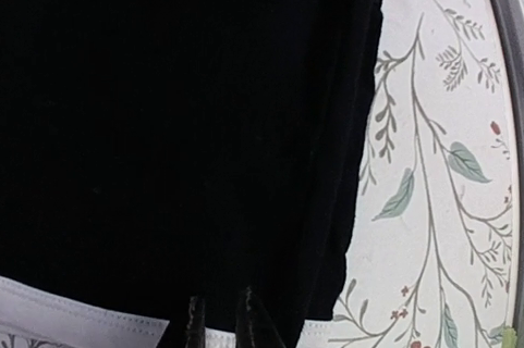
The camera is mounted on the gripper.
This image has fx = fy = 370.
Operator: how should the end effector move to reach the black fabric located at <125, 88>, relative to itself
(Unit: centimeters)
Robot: 3.3 to the left, 4.4 up, 5.4 forward
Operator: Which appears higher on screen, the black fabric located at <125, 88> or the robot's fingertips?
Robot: the black fabric located at <125, 88>
